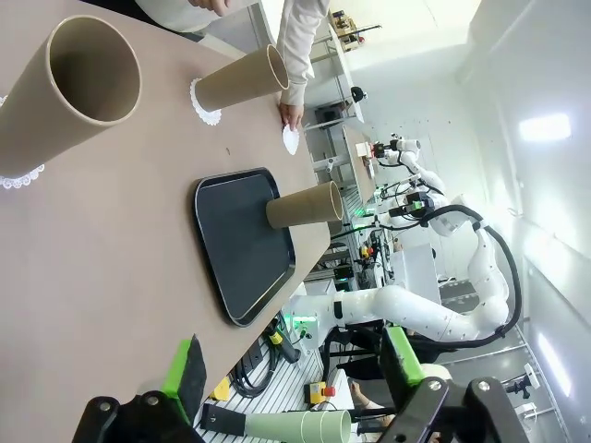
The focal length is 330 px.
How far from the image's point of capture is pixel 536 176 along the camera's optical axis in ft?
10.03

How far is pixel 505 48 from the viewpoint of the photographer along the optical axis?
294.7cm

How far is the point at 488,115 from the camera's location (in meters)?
3.97

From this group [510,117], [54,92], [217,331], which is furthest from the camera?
[510,117]

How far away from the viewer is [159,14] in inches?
22.04

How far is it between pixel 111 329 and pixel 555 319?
14.046 feet

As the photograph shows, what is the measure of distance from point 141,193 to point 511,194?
4.56 metres

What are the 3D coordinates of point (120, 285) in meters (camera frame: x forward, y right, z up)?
(0.348, -0.199, -0.071)

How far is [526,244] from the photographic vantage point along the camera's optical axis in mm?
3532

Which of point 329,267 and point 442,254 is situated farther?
point 442,254

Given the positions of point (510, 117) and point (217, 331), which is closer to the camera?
point (217, 331)

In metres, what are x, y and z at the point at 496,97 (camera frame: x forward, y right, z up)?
(3.585, 2.638, 1.649)

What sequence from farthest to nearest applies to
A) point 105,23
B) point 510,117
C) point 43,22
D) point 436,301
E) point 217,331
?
1. point 510,117
2. point 436,301
3. point 217,331
4. point 43,22
5. point 105,23

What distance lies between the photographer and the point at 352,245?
2446mm

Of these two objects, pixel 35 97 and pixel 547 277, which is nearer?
pixel 35 97

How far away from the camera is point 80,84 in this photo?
0.23 metres

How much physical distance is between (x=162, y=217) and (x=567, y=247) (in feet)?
12.16

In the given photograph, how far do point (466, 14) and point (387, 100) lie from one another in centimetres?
188.1

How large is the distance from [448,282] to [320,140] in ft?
10.03

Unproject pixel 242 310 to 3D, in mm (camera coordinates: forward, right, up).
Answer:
(577, -90, -153)

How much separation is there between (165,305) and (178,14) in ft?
1.88

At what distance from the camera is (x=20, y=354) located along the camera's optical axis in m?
0.21

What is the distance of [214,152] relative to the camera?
596mm
